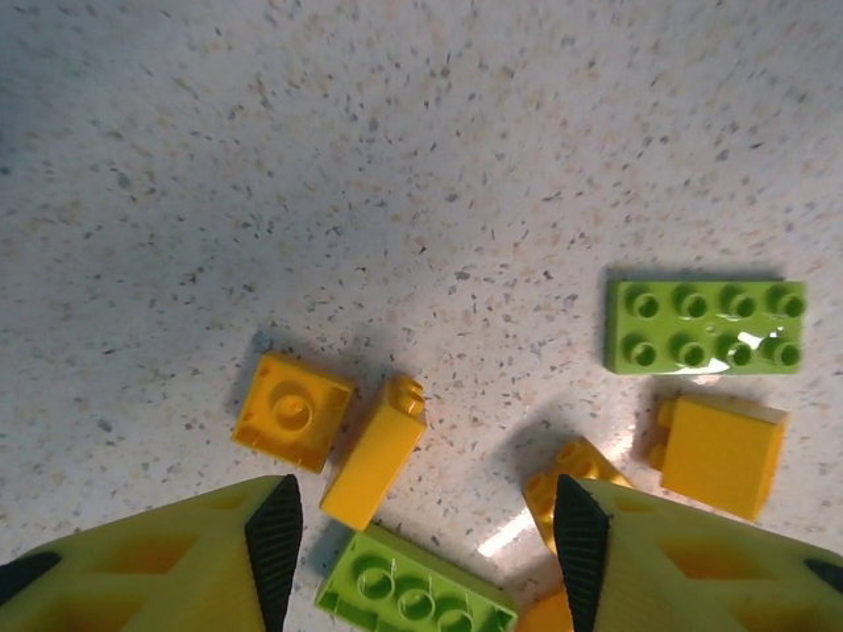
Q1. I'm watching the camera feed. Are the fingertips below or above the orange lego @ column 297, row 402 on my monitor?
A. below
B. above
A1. A. below

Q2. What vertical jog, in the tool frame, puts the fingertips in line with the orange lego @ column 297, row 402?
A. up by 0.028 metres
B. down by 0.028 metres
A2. B. down by 0.028 metres

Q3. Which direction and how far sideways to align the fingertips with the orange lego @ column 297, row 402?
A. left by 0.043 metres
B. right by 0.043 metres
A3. A. left by 0.043 metres

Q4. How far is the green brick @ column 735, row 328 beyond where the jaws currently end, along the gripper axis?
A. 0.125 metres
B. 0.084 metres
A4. B. 0.084 metres

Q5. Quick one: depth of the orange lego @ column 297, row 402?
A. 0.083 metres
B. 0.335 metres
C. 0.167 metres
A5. C. 0.167 metres

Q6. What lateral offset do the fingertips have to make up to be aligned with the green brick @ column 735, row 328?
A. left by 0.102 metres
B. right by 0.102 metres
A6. B. right by 0.102 metres

